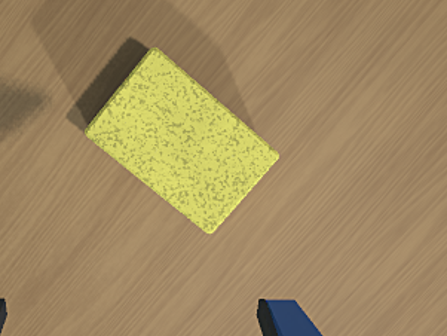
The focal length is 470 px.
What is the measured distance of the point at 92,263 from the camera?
0.345 m

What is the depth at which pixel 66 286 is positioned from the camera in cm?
34.4

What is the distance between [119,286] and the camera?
1.156 ft

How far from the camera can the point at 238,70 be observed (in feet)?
1.119

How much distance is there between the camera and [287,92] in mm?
351

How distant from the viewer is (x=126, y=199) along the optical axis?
34.1cm

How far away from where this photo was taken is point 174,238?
0.354m

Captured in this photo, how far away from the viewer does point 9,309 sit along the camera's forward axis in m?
0.338

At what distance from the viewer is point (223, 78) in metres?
0.340
